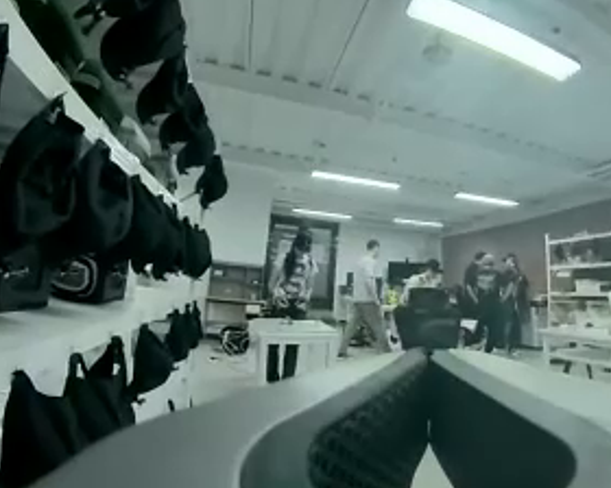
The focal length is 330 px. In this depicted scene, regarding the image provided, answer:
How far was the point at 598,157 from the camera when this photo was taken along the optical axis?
3.09 meters

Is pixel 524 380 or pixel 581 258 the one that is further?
pixel 581 258

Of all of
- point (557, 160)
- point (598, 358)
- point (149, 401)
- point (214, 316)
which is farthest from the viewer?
point (214, 316)

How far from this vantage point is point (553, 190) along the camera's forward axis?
4.04 meters

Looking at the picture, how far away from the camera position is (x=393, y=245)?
5053mm

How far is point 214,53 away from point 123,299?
7.211 feet

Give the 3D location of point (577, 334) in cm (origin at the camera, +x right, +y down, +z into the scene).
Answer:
(191.1, 76.4, 186.9)

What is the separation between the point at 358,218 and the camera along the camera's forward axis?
16.817ft

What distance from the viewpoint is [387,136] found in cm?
359.3

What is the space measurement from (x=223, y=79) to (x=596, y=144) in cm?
421.0

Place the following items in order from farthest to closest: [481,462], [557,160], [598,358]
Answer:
[557,160]
[598,358]
[481,462]

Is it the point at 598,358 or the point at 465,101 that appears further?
the point at 465,101

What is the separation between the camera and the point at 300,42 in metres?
2.27

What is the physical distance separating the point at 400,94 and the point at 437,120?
1.875 ft

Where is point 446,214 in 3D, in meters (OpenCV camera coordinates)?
(2.185, -0.434, 4.841)

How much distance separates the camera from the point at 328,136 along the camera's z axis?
12.628ft

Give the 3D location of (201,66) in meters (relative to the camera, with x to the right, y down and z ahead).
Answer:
(-0.984, -1.499, 2.727)

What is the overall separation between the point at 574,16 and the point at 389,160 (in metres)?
3.20

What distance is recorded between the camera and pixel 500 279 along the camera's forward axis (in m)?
4.43

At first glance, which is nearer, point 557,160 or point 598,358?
point 598,358

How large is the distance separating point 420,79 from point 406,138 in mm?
1141

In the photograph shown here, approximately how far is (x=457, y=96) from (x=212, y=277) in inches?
168.65

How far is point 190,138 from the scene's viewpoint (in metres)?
1.17
